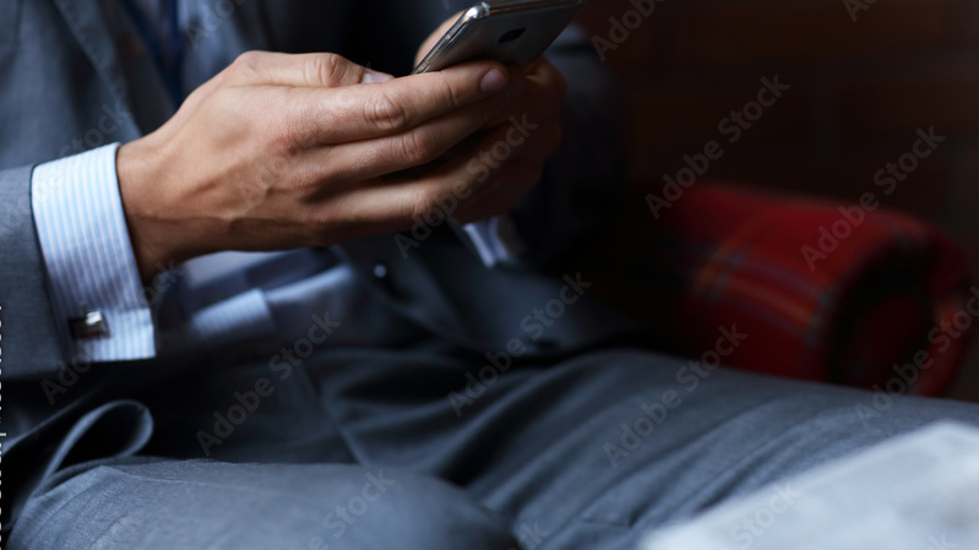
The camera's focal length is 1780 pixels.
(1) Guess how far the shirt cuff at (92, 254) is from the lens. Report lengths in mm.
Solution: roughly 769 mm
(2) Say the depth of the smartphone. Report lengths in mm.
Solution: roughly 719 mm
